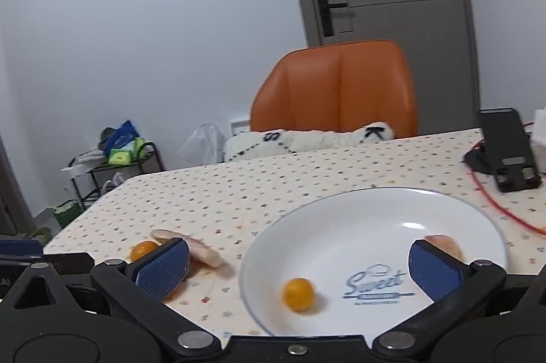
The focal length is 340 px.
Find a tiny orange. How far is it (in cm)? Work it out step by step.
Position in the image: (299, 294)
Edge pixels: (282, 294), (315, 294)
Apparent size = 315 - 282 = 33 px
Actual size: about 2.5 cm
Depth = focal length * actual size / apparent size = 340 * 2.5 / 33 = 25.8 cm
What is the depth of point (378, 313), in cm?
23.1
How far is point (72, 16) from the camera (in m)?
1.733
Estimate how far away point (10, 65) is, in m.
1.895
